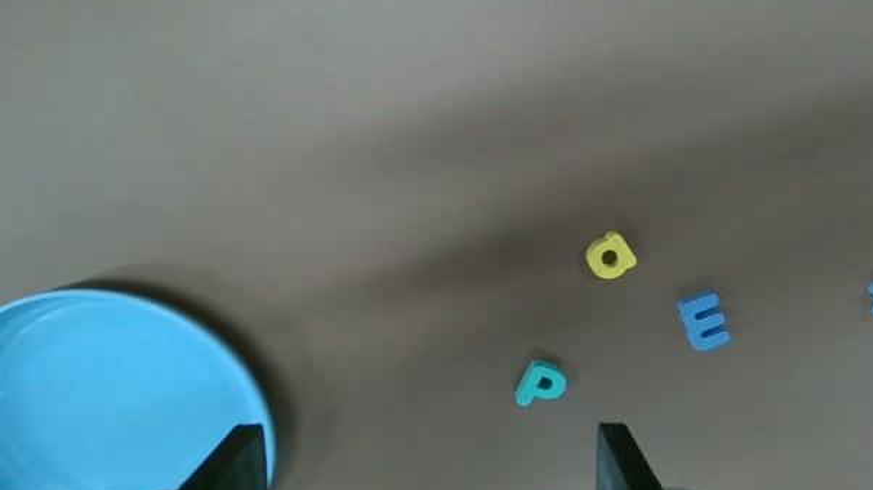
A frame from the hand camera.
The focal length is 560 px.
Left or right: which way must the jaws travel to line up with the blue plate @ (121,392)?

left

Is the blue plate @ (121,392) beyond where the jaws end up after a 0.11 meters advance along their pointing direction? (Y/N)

Y

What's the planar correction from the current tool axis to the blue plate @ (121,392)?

left: 0.208 meters, down: 0.060 meters

